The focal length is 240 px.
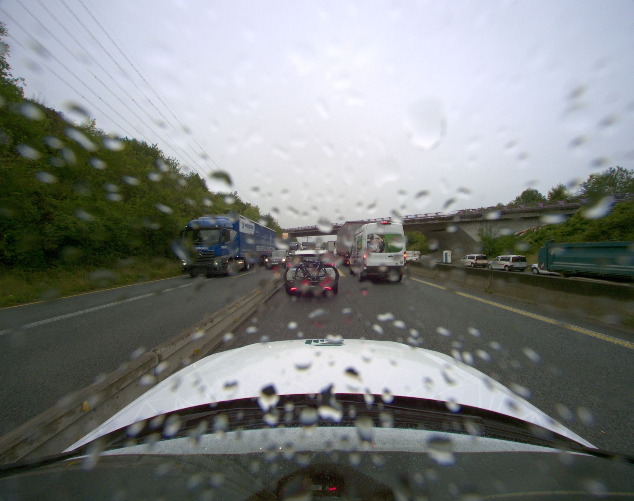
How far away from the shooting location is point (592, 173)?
43.0 meters

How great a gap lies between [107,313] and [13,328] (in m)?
1.44

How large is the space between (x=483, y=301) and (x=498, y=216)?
143 ft

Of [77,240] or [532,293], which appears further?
[77,240]

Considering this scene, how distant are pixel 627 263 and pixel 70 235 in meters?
22.1

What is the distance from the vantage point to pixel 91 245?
13.1 m

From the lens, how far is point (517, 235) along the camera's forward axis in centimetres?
3978

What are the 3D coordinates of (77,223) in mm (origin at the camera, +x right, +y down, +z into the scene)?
(-12247, -1247, 11911)

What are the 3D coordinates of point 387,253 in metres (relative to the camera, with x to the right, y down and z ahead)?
(2.91, 0.20, 10.47)

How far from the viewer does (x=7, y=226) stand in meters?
9.72

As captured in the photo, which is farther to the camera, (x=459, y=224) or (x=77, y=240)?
(x=459, y=224)

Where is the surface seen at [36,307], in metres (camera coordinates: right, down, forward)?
(-8.06, 1.63, 6.71)

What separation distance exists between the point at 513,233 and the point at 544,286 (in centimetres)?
4105

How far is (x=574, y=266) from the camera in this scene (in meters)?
8.84

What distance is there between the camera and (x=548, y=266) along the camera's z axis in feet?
32.3

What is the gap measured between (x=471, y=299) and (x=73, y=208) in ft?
58.4

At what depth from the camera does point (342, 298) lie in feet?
23.4

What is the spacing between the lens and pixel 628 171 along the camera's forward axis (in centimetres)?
3969

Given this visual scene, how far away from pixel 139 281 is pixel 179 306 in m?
8.13

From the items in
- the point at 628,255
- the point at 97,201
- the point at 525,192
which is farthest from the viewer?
the point at 525,192

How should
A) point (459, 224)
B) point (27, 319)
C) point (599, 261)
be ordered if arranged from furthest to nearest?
1. point (459, 224)
2. point (599, 261)
3. point (27, 319)

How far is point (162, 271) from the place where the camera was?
54.3 feet

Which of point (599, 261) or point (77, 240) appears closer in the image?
point (599, 261)
